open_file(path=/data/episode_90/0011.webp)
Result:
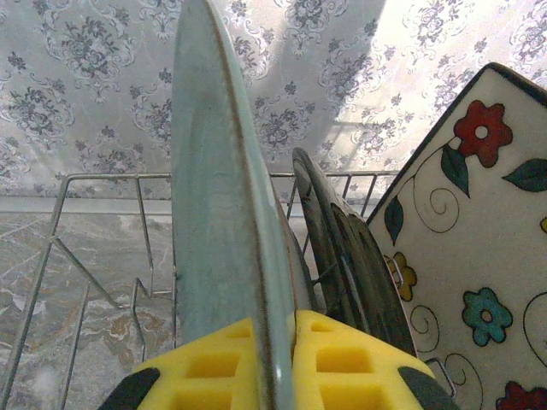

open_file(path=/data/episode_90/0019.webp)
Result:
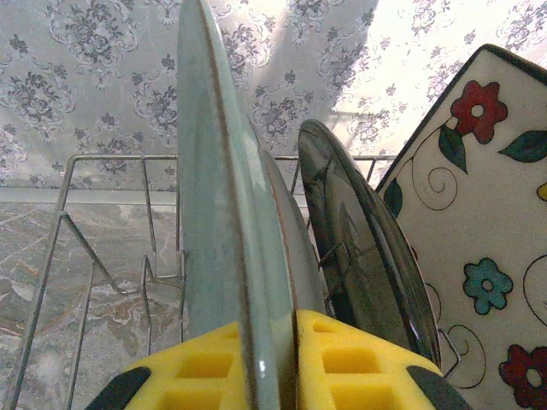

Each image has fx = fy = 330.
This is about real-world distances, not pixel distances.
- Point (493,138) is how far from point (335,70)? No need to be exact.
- 168 millimetres
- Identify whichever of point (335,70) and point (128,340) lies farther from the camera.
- point (335,70)
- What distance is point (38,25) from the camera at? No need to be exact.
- 262 millimetres
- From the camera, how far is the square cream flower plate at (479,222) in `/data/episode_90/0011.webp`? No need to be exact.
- 225 millimetres
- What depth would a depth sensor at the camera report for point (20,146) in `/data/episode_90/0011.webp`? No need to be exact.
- 327 millimetres
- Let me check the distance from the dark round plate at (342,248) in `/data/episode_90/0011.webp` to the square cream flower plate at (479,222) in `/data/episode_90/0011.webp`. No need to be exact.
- 154 millimetres
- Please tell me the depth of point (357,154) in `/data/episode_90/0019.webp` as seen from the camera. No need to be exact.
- 424 millimetres
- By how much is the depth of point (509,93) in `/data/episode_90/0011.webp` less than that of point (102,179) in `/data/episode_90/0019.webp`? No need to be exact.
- 178 millimetres
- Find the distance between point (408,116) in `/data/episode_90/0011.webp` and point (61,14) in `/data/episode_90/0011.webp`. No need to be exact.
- 336 millimetres
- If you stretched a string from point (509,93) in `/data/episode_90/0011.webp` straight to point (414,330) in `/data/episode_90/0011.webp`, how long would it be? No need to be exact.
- 189 millimetres
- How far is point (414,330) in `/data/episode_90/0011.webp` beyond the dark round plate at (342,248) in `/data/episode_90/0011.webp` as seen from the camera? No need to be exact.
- 153 millimetres
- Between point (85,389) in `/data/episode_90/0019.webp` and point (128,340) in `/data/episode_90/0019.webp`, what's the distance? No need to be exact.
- 42 millimetres
